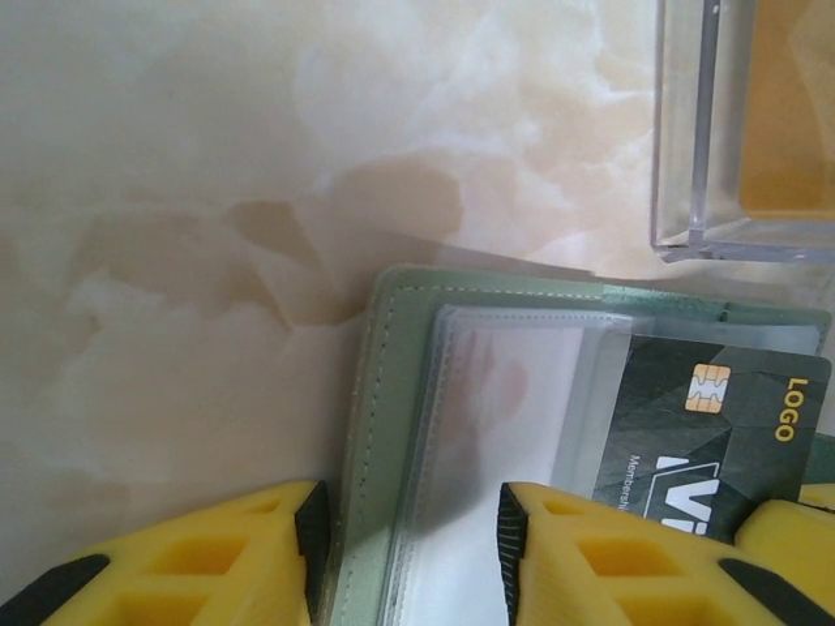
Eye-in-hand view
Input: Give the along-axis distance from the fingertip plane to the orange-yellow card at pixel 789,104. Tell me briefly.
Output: About 5.1 cm along the axis.
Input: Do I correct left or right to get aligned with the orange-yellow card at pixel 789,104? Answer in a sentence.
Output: For the orange-yellow card at pixel 789,104, it's right.
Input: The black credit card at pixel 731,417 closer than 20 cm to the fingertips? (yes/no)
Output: yes
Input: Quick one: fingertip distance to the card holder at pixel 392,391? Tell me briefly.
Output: 2.2 cm from the fingertips.
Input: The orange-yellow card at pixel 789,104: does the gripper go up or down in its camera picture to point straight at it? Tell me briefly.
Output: Direction: up.
